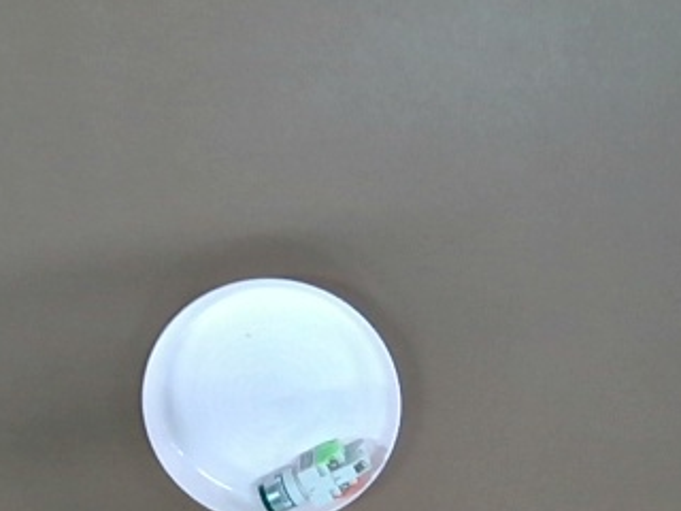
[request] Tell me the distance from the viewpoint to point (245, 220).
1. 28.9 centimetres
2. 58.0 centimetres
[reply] 2
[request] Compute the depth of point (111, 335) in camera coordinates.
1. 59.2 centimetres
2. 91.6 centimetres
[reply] 1
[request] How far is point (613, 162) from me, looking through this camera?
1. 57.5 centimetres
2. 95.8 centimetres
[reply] 1
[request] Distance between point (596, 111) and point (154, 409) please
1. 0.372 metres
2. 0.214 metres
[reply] 1
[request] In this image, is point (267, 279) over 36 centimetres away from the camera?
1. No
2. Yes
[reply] 2
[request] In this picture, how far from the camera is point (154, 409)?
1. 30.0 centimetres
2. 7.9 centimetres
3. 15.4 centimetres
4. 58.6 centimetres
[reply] 4
